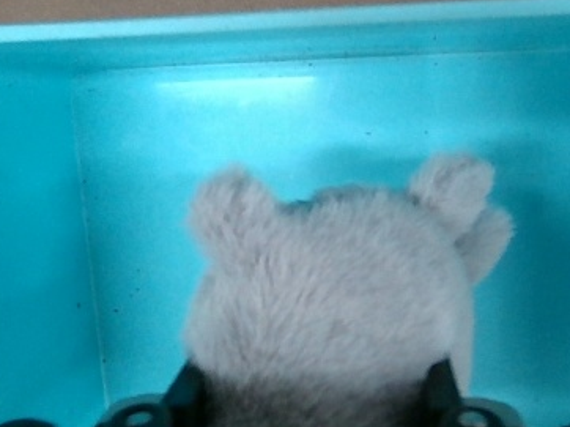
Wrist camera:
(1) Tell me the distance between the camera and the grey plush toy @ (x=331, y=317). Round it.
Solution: 13 centimetres
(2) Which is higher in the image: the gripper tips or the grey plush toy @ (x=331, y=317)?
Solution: The grey plush toy @ (x=331, y=317)
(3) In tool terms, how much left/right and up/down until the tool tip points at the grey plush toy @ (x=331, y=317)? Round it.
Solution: Right: 0 centimetres and up: 3 centimetres
